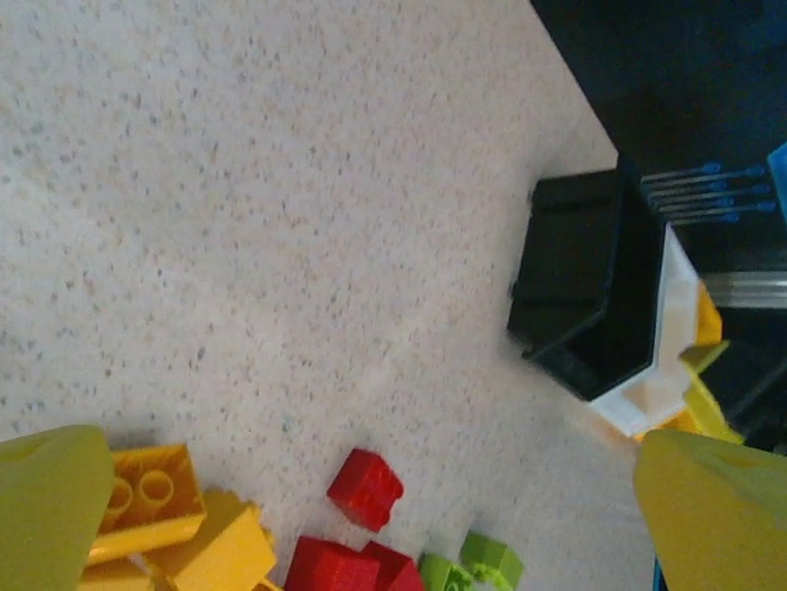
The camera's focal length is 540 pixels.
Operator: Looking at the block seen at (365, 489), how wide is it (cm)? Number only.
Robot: 3.6
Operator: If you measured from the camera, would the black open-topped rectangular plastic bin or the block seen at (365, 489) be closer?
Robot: block
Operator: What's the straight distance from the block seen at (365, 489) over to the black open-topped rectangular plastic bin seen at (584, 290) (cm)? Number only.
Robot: 21.9
